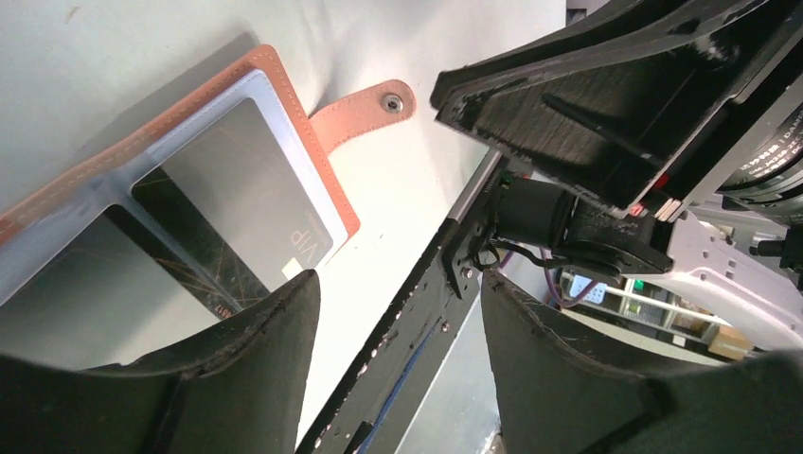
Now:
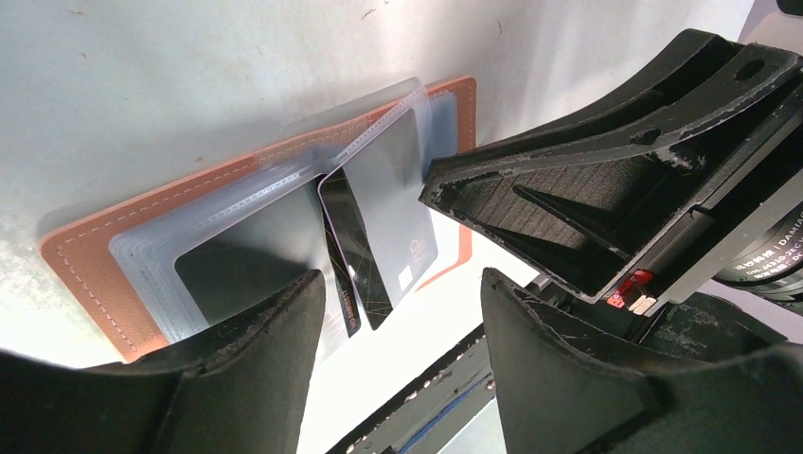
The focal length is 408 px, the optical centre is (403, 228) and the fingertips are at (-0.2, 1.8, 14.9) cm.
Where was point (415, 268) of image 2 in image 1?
[304, 258]
